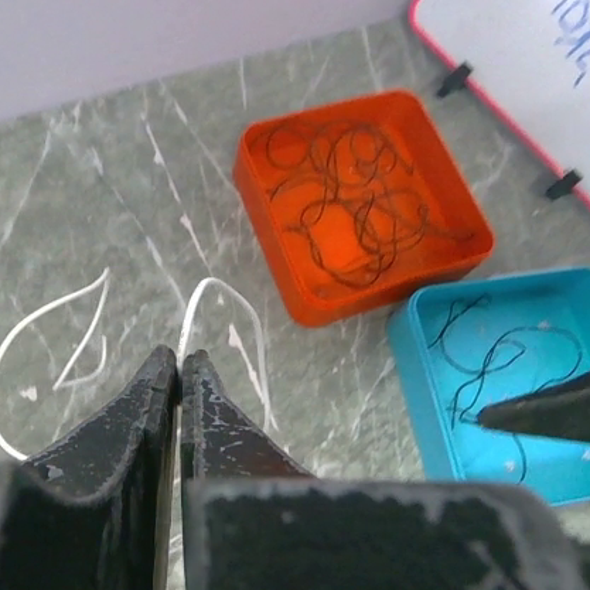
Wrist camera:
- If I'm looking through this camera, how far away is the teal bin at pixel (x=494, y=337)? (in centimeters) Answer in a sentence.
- The teal bin at pixel (x=494, y=337) appears at a camera distance of 55.4 centimeters.
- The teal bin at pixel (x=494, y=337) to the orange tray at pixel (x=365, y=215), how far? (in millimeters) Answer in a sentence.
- The orange tray at pixel (x=365, y=215) lies at a distance from the teal bin at pixel (x=494, y=337) of about 162 millimeters.
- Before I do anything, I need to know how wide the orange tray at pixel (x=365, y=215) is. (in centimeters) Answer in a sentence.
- Measured across, the orange tray at pixel (x=365, y=215) comes to 19.6 centimeters.
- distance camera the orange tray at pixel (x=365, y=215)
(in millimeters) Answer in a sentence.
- The estimated depth of the orange tray at pixel (x=365, y=215) from the camera is 588 millimeters.
